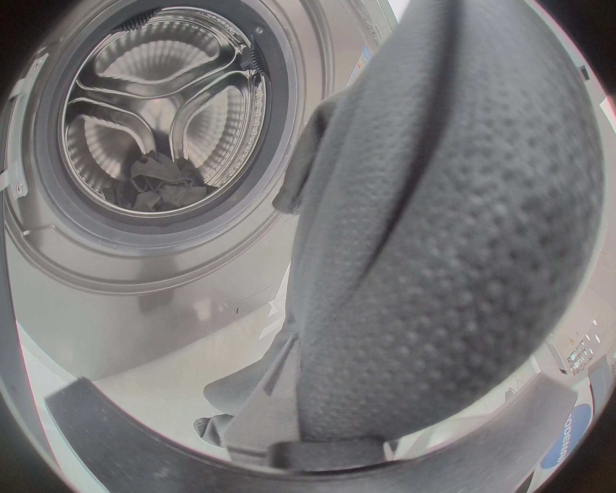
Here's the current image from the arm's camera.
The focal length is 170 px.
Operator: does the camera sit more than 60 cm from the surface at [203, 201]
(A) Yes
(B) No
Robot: B
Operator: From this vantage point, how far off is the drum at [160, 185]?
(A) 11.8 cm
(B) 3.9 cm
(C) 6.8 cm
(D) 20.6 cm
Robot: D
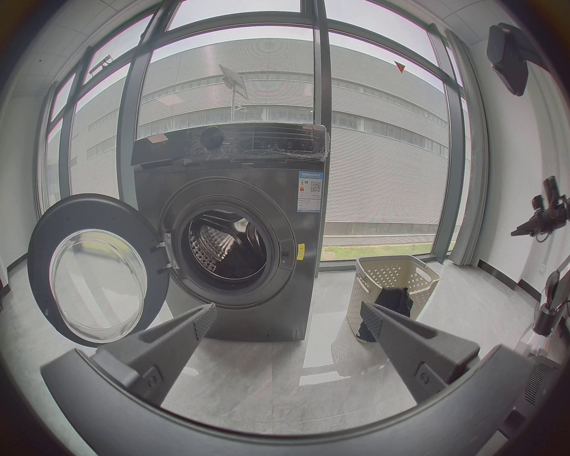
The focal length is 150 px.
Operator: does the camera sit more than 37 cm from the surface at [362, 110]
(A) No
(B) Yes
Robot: B
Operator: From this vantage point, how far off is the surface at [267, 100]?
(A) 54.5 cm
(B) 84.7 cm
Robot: B
